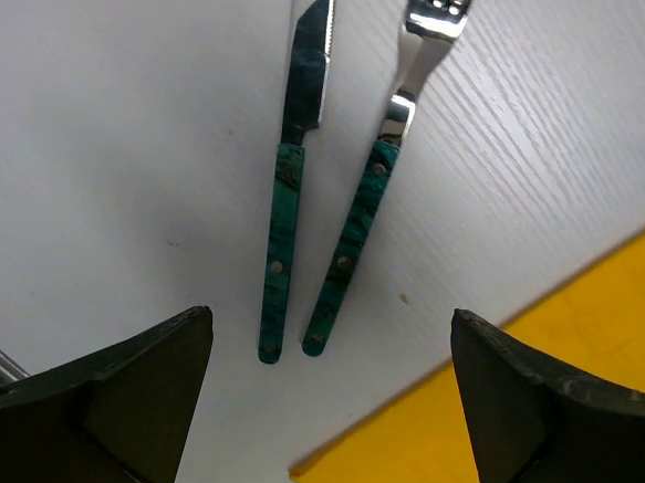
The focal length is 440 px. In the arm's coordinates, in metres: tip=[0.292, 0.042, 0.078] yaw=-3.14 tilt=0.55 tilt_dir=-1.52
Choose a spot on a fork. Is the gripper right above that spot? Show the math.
Fork: at (433, 22)
Where the gripper would land: (338, 261)
Gap right in the image ≈ 0.039 m
Gap up in the image ≈ 0.102 m
Image right, in the arm's axes = (cos(yaw), sin(yaw)) = (cos(-3.14), sin(-3.14)) = (-1.000, -0.002)
Image up, in the arm's axes = (-sin(yaw), cos(yaw)) = (0.002, -1.000)
Move = gap right × image right + gap up × image up = 0.039 × (-1.000, -0.002) + 0.102 × (0.002, -1.000) = (-0.039, -0.102) m
Target = tip + move = (0.292, 0.042) + (-0.039, -0.102) = (0.253, -0.060) m
Distance to move = √((-0.039)² + (-0.102)²) = 0.109 m
Lined up (within 0.02 m)? 0.109 ≥ 0.02, so no
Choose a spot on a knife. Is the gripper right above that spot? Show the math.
Knife: at (310, 60)
Where the gripper would land: (338, 261)
Gap right in the image ≈ -0.011 m
Gap up in the image ≈ 0.088 m
Image right, in the arm's axes = (cos(yaw), sin(yaw)) = (cos(-3.14), sin(-3.14)) = (-1.000, -0.002)
Image up, in the arm's axes = (-sin(yaw), cos(yaw)) = (0.002, -1.000)
Move = gap right × image right + gap up × image up = -0.011 × (-1.000, -0.002) + 0.088 × (0.002, -1.000) = (0.011, -0.088) m
Target = tip + move = (0.292, 0.042) + (0.011, -0.088) = (0.303, -0.046) m
Distance to move = √(0.011² + (-0.088)²) = 0.089 m
Lined up (within 0.02 m)? 0.089 ≥ 0.02, so no
